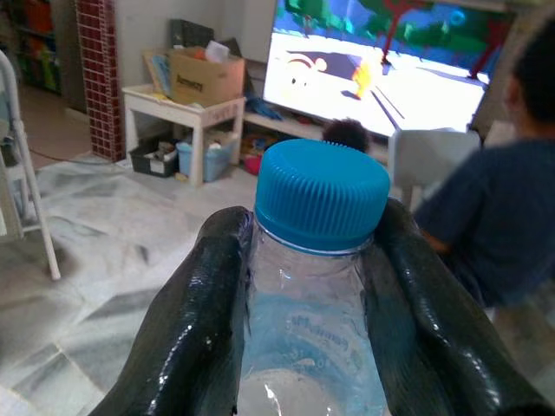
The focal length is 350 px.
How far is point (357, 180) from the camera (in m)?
0.07
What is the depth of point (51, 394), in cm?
82.9
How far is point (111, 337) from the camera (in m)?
0.97
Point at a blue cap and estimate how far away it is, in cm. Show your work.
Position in the image: (323, 192)
Endpoints: (258, 182), (383, 212)
Size in pixels = sqrt((383 - 258)**2 + (212 - 182)**2) = 129 px
Physical size ~ 2.7 cm
Depth = focal length * physical size / size in pixels = 350 * 2.7 / 129 = 7.3 cm
